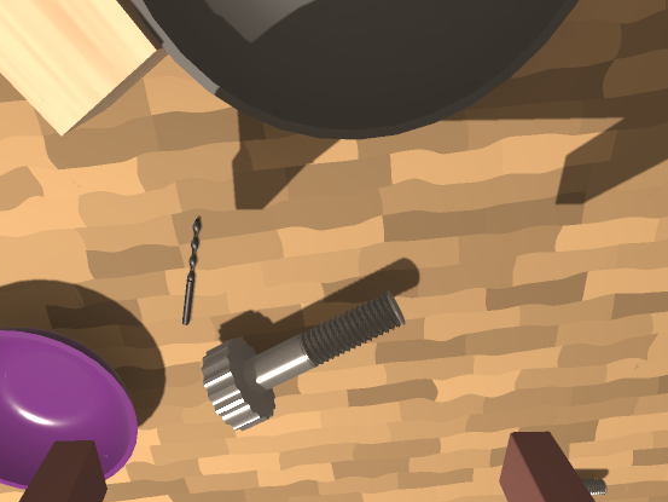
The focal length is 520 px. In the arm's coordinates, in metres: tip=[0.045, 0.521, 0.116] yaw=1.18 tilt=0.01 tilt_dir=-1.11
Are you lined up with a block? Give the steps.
Block: at (58, 45)
Spot straight below the gripper: (300, 268)
Gap right in the image ≈ -0.065 m
Gap up in the image ≈ 0.092 m
Image right, in the arm's axes = (cos(yaw), sin(yaw)) = (cos(1.18), sin(1.18)) = (0.381, 0.925)
Image up, in the arm's axes = (-sin(yaw), cos(yaw)) = (-0.925, 0.381)
Move = gap right * image right + gap up * image up = -0.065 * (0.381, 0.925) + 0.092 * (-0.925, 0.381) = (-0.110, -0.025) m
Goal = tip + move = (0.045, 0.521) + (-0.110, -0.025) = (-0.065, 0.496) m
Length of the move = sqrt((-0.110)^2 + (-0.025)^2) = 0.113 m
Lined up (within 0.02 m)? 0.113 >= 0.02, so no
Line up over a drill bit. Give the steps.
Drill bit: at (191, 275)
Spot straight below the gripper: (300, 268)
Gap right in the image ≈ -0.047 m
Gap up in the image ≈ -0.001 m
Image right, in the arm's axes = (cos(yaw), sin(yaw)) = (cos(1.18), sin(1.18)) = (0.381, 0.925)
Image up, in the arm's axes = (-sin(yaw), cos(yaw)) = (-0.925, 0.381)
Move = gap right * image right + gap up * image up = -0.047 * (0.381, 0.925) + (-0.001) * (-0.925, 0.381) = (-0.017, -0.044) m
Goal = tip + move = (0.045, 0.521) + (-0.017, -0.044) = (0.028, 0.477) m
Length of the move = sqrt((-0.017)^2 + (-0.044)^2) = 0.047 m
Lined up to begin with (within 0.02 m)? 0.047 >= 0.02, so no
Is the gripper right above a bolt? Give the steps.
Bolt: at (250, 378)
Spot straight below the gripper: (300, 268)
Gap right in the image ≈ -0.022 m
Gap up in the image ≈ -0.038 m
Image right, in the arm's axes = (cos(yaw), sin(yaw)) = (cos(1.18), sin(1.18)) = (0.381, 0.925)
Image up, in the arm's axes = (-sin(yaw), cos(yaw)) = (-0.925, 0.381)
Move = gap right * image right + gap up * image up = -0.022 * (0.381, 0.925) + (-0.038) * (-0.925, 0.381) = (0.027, -0.035) m
Goal = tip + move = (0.045, 0.521) + (0.027, -0.035) = (0.072, 0.486) m
Length of the move = sqrt(0.027^2 + (-0.035)^2) = 0.044 m
Lined up (within 0.02 m)? 0.044 >= 0.02, so no
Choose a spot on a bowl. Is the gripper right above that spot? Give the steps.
Bowl: at (23, 402)
Spot straight below the gripper: (300, 268)
Gap right in the image ≈ -0.136 m
Gap up in the image ≈ -0.068 m
Image right, in the arm's axes = (cos(yaw), sin(yaw)) = (cos(1.18), sin(1.18)) = (0.381, 0.925)
Image up, in the arm's axes = (-sin(yaw), cos(yaw)) = (-0.925, 0.381)
Move = gap right * image right + gap up * image up = -0.136 * (0.381, 0.925) + (-0.068) * (-0.925, 0.381) = (0.011, -0.152) m
Goal = tip + move = (0.045, 0.521) + (0.011, -0.152) = (0.056, 0.369) m
Length of the move = sqrt(0.011^2 + (-0.152)^2) = 0.152 m
Lined up (within 0.02 m)? 0.152 >= 0.02, so no
